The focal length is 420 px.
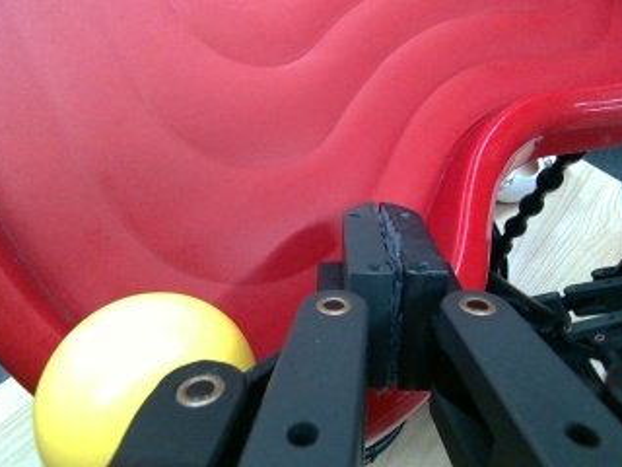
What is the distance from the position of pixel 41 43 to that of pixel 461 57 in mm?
135

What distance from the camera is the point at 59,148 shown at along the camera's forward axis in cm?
11.2

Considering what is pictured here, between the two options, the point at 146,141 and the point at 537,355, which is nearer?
the point at 537,355

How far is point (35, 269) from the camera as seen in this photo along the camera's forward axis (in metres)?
0.107

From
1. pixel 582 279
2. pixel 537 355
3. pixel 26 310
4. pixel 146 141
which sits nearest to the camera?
pixel 537 355

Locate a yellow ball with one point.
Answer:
(142,374)

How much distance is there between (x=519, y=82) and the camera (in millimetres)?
161

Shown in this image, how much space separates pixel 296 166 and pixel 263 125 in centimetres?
1.6

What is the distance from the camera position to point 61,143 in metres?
0.112

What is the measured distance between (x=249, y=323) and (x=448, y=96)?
106 mm

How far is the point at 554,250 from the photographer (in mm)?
482

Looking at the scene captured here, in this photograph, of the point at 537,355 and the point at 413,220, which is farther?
the point at 413,220

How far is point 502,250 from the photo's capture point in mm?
339

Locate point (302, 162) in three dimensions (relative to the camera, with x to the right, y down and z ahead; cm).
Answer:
(-0.3, -2.3, 13.7)

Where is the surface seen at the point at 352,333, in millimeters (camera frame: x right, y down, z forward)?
(7, 16, 66)

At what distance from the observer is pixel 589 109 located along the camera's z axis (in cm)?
14.5

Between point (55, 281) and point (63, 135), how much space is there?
3.8 centimetres

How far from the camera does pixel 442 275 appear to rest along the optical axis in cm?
8.0
